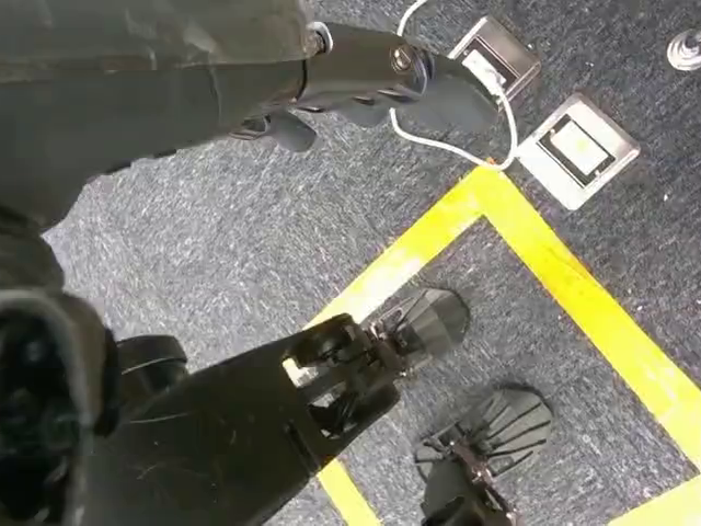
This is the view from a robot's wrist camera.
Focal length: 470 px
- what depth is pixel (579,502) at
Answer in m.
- ~0.715 m
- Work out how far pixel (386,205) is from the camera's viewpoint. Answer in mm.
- ~821 mm
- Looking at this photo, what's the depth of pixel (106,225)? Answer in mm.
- ~1180 mm
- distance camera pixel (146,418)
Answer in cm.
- ~27.4 cm
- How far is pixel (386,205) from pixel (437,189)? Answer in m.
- ~0.097 m
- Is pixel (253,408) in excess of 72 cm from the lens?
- no
